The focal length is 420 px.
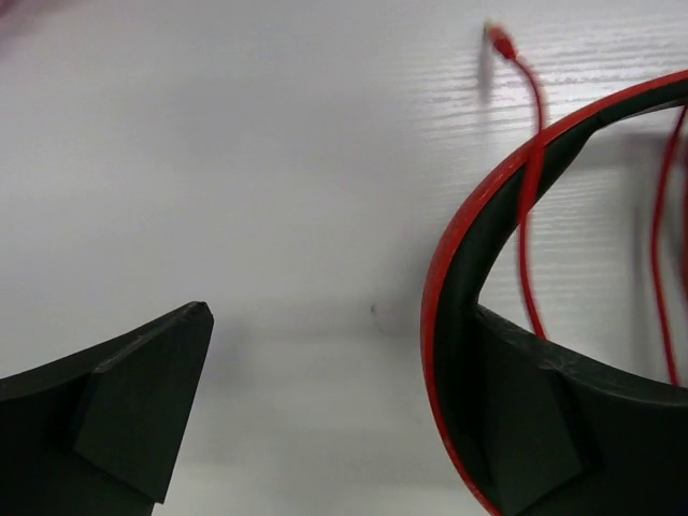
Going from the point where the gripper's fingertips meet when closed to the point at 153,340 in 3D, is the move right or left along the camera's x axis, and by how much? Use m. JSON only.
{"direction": "left", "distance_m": 0.043}

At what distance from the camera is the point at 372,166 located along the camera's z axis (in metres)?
0.188

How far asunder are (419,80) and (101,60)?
0.504 feet

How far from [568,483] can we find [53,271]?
9.62 inches

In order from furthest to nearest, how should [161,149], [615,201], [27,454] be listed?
[161,149] → [615,201] → [27,454]

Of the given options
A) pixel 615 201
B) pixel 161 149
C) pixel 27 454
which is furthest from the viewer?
pixel 161 149

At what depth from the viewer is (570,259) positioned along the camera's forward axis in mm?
179

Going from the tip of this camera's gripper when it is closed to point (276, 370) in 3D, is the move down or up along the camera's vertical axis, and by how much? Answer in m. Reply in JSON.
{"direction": "down", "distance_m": 0.036}

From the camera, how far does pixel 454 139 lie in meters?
0.181

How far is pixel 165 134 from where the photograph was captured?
0.661 feet

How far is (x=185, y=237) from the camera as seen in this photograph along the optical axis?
205 mm

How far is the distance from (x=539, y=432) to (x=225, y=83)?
187mm

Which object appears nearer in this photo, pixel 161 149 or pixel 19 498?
pixel 19 498

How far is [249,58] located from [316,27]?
0.033m

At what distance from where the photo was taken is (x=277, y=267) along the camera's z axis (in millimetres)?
200

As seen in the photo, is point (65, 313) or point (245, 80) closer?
point (245, 80)

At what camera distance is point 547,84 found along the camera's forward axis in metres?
0.173

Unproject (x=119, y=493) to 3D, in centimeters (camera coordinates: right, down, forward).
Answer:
(-5.0, 5.0, 9.1)

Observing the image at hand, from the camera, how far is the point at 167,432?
114 mm

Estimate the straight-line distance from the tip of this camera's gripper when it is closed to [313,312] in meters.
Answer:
0.051

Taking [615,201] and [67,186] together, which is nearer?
[615,201]

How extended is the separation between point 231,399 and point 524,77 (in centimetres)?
20.0

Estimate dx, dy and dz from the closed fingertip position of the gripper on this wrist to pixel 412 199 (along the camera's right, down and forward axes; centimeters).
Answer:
(3.5, -4.5, 3.7)

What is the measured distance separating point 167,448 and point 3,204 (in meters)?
0.187

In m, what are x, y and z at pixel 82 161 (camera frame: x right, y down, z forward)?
(-0.133, -0.051, 0.210)

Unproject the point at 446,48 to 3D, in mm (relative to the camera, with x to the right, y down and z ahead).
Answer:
(42, -92, 178)

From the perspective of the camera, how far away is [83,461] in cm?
7.8
